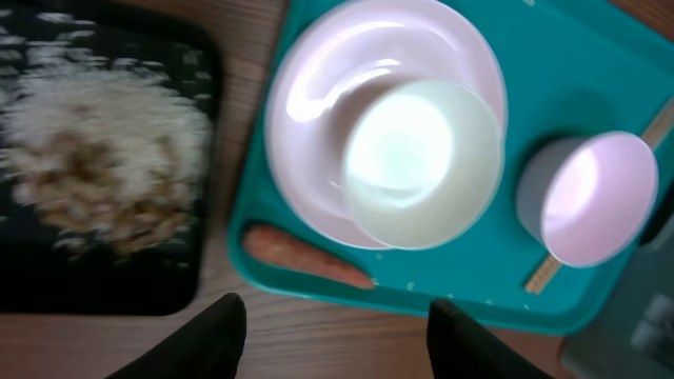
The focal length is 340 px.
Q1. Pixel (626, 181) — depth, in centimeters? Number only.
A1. 30.5

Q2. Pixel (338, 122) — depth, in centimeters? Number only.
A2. 25.3

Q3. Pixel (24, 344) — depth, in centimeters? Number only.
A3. 24.9

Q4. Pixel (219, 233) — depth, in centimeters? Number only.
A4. 26.2

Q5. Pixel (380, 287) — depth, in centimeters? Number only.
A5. 31.4

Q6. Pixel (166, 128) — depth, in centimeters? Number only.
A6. 22.3

